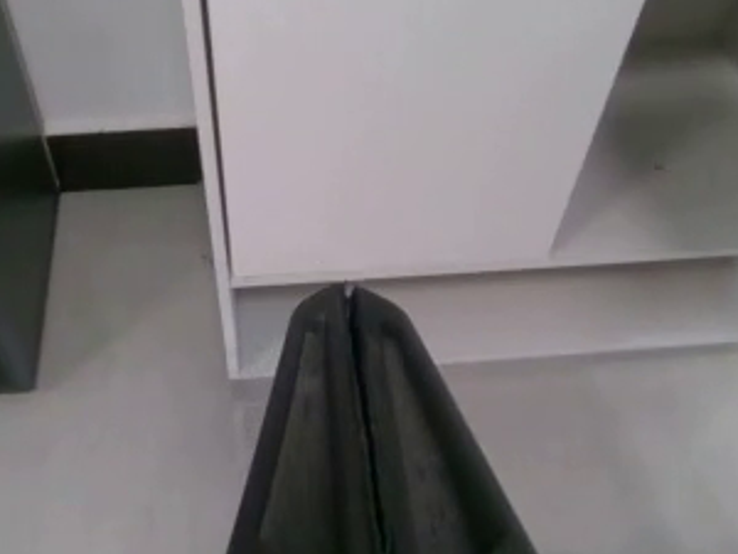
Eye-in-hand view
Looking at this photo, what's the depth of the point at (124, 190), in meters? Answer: It's roughly 0.822 meters from the lens.
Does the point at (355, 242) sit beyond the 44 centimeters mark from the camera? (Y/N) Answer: Y
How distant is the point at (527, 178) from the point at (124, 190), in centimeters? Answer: About 44.9 centimeters apart.
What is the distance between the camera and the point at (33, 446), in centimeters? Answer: Roughly 63.2 centimeters.
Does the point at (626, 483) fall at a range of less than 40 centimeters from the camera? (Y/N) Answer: N
